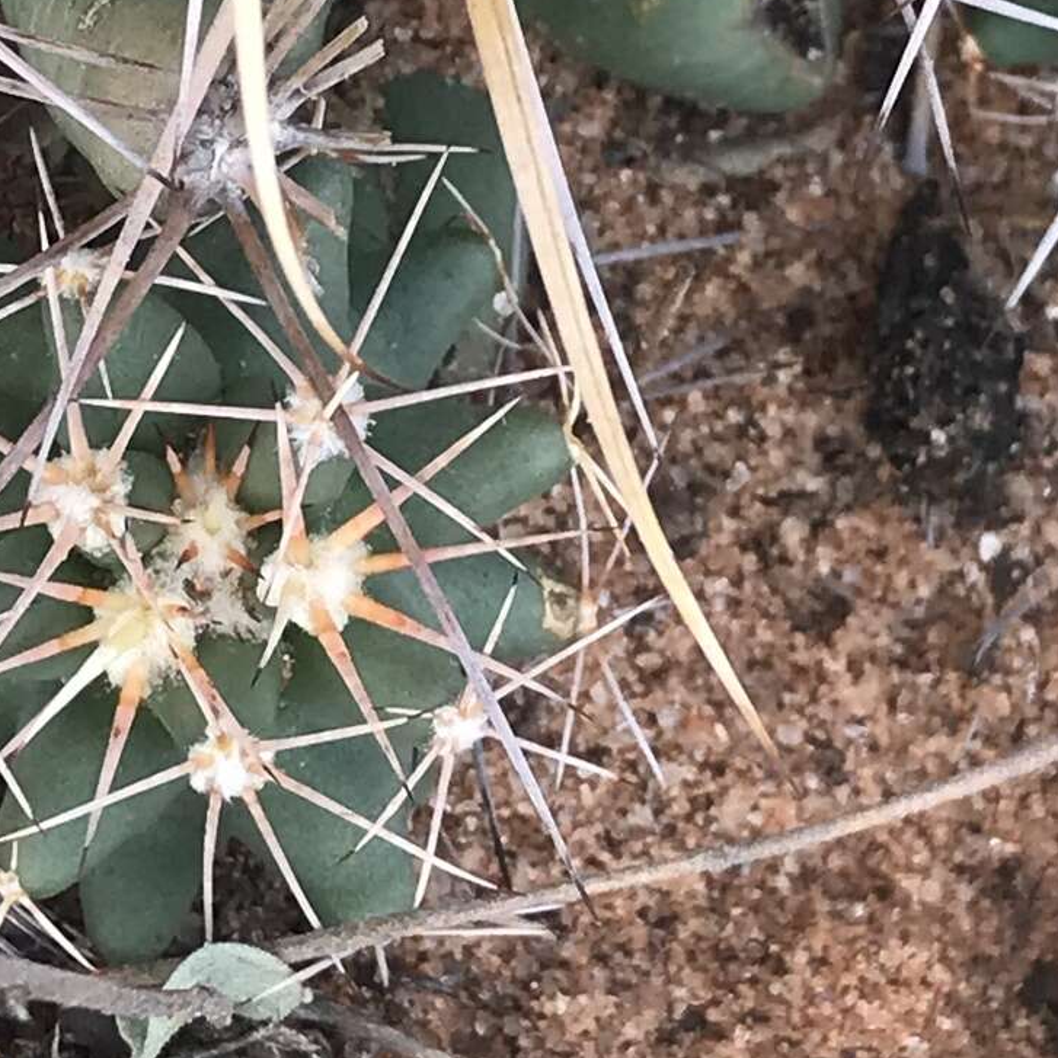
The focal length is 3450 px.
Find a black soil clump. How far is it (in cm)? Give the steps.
Pixel: (943, 363)
Opposite edges: (921, 191), (964, 512)
Apparent size = sqrt((964 - 921)^2 + (512 - 191)^2) = 324 px
Real size: about 1.3 cm
Distance from the camera = focal length * real size / apparent size = 3450 * 1.3 / 324 = 13.8 cm
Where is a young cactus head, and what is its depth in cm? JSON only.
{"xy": [201, 542], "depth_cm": 10.3}
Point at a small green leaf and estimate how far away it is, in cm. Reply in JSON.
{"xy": [221, 980], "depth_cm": 11.1}
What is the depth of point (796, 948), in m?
0.134
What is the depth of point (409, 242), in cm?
11.5
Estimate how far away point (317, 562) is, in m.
0.100
